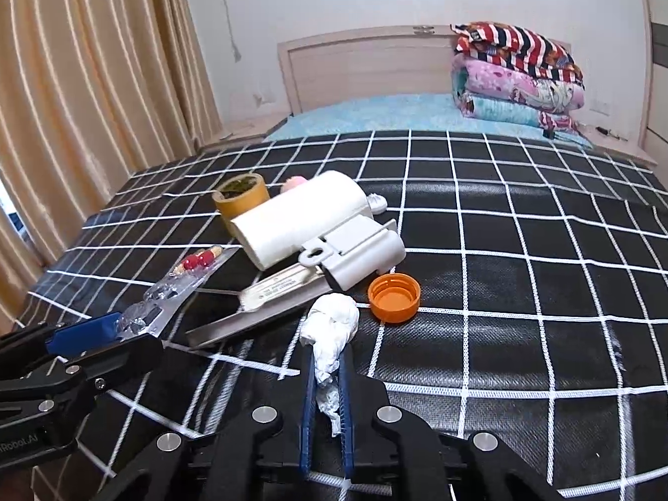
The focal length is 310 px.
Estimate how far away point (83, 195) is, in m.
1.029
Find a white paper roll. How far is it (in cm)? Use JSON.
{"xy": [303, 219], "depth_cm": 21.7}
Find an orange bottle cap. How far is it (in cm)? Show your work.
Pixel: (394, 298)
Endpoints: (367, 298), (420, 298)
Size in the image = 420 − 367 = 53 px
Physical size ≈ 3.0 cm
Distance from the camera = focal length × physical size / size in the image = 310 × 3.0 / 53 = 17.5 cm
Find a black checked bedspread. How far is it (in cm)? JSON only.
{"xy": [533, 307], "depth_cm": 15.5}
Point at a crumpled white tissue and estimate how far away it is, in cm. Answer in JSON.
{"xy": [331, 329], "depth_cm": 12.9}
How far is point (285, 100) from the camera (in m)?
1.780
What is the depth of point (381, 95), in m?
1.589
